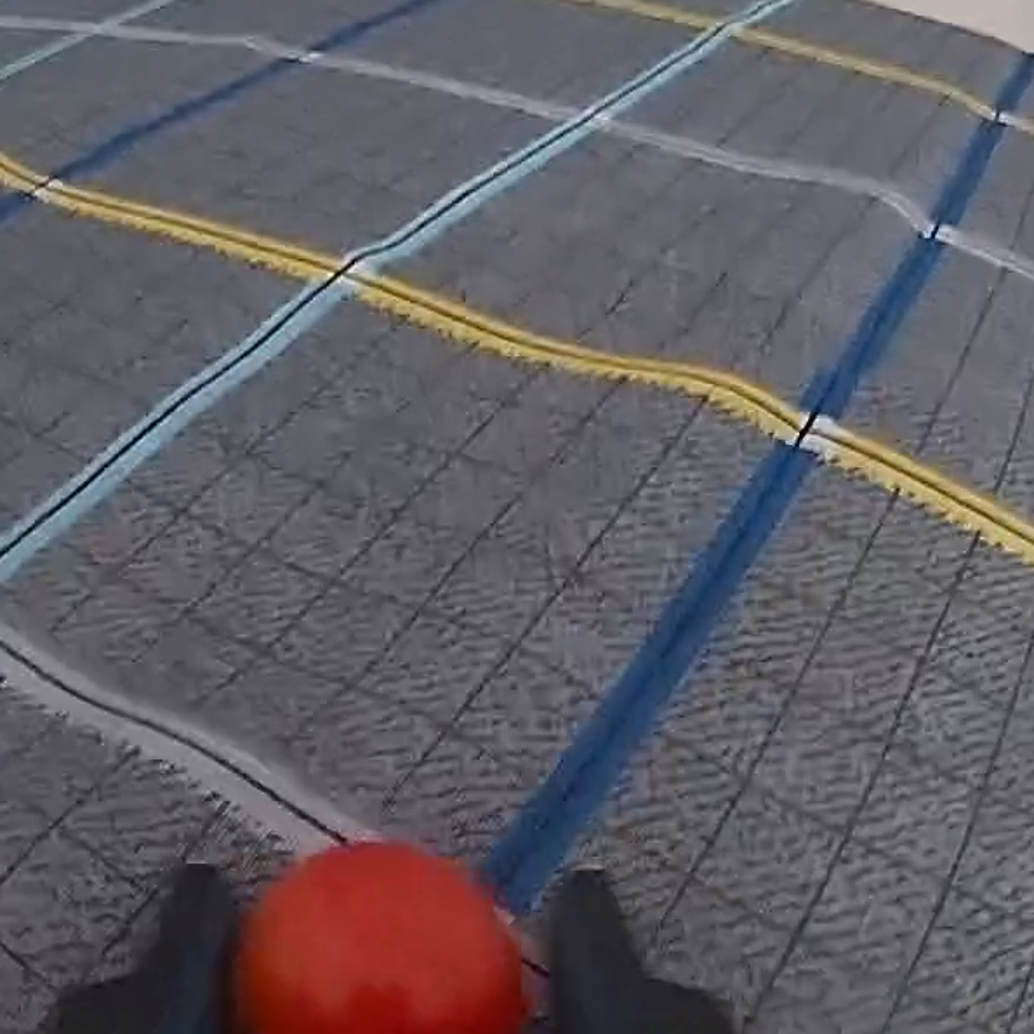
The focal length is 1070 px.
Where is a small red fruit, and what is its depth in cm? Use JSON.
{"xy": [379, 993], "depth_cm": 9.9}
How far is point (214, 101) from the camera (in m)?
0.297
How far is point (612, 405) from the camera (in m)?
0.192
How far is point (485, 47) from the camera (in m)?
0.317
